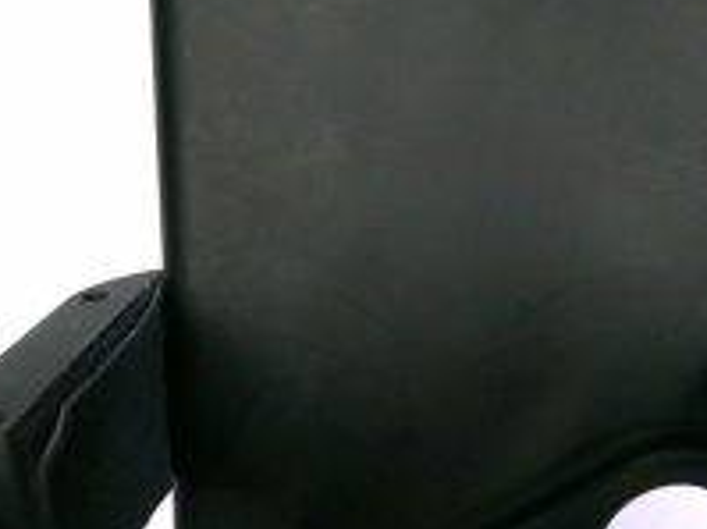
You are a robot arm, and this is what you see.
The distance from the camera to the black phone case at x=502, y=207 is 80 millimetres.
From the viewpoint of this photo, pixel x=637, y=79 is 77 millimetres away.
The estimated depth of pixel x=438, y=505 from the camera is 84 millimetres.
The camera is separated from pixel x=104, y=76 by 201 millimetres.
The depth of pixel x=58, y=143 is 202 millimetres.
